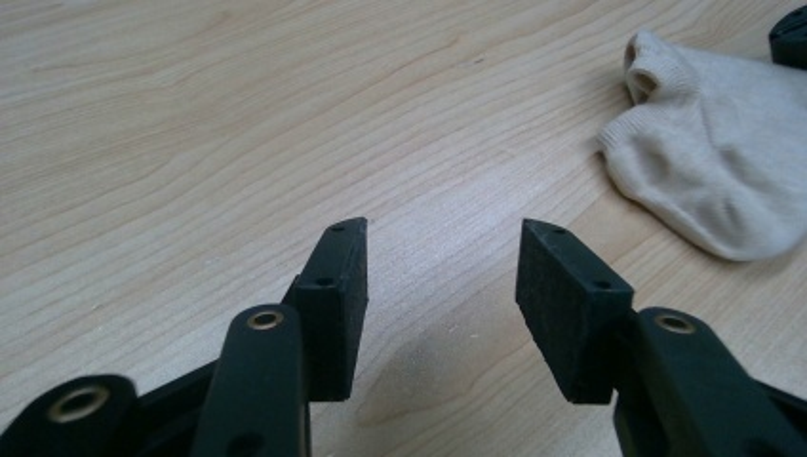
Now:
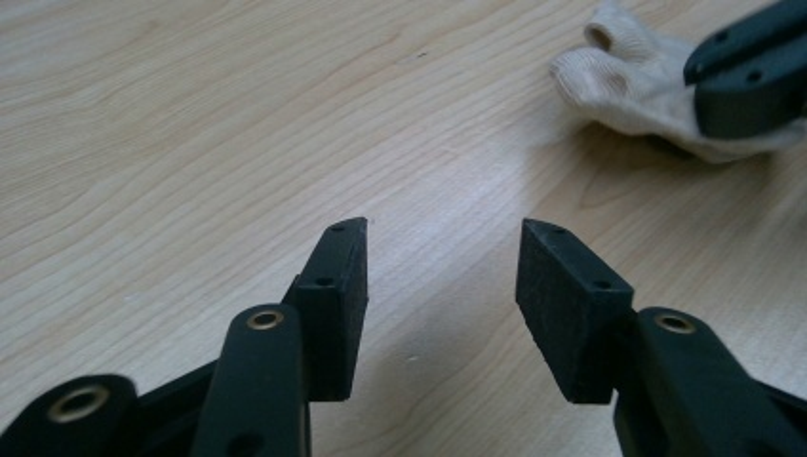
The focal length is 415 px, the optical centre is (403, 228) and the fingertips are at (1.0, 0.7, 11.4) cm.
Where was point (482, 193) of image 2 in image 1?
[537, 191]
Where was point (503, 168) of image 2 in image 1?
[557, 170]
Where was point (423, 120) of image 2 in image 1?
[482, 121]
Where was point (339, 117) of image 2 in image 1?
[402, 112]
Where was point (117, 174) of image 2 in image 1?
[195, 149]
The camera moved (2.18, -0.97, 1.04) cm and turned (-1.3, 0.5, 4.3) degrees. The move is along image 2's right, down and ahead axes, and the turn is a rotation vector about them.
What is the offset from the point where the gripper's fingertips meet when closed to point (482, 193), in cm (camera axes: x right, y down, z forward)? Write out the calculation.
Match in image 1: (537, 191)
Lens distortion: small
Corrected for the turn = (537, 191) rotated by (1.3, -0.5, -4.3) degrees = (530, 172)
Shift in x = 530 - 482 = 48 px
Pixels from centre = 530 - 403 = 127 px
Depth = (focal length * move right - pixels from centre * move ahead) / shift = (415 * 2.18 - 127 * 1.04) / 48 = (904.7 - 132.08) / 48 = 772.62 / 48 = 16.1 cm
Right of the camera = (x - centre x) * depth / focal length = (482 - 403) * 16.1 / 415 = 3.1 cm
Down from the camera = (y - centre y) * depth / focal length = (193 - 228) * 16.1 / 415 = -1.4 cm
Offset = (right, down, depth) - fingertips = (3.1, -1.4, 16.1) - (1.0, 0.7, 11.4) = (2.1, -2.1, 4.7) cm
Is that point where the fingertips would close? no
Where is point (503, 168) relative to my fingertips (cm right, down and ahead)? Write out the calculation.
Match in image 1: (557, 170)
Lens distortion: small
Corrected for the turn = (557, 170) rotated by (1.3, -0.5, -4.3) degrees = (548, 149)
Shift in x = 548 - 503 = 45 px
Pixels from centre = 548 - 403 = 145 px
Depth = (focal length * move right - pixels from centre * move ahead) / shift = (415 * 2.18 - 145 * 1.04) / 45 = (904.7 - 150.8) / 45 = 753.9 / 45 = 16.8 cm
Right of the camera = (x - centre x) * depth / focal length = (503 - 403) * 16.8 / 415 = 4.0 cm
Down from the camera = (y - centre y) * depth / focal length = (168 - 228) * 16.8 / 415 = -2.4 cm
Offset = (right, down, depth) - fingertips = (4.0, -2.4, 16.8) - (1.0, 0.7, 11.4) = (3.0, -3.1, 5.4) cm
Is that point where the fingertips would close? no
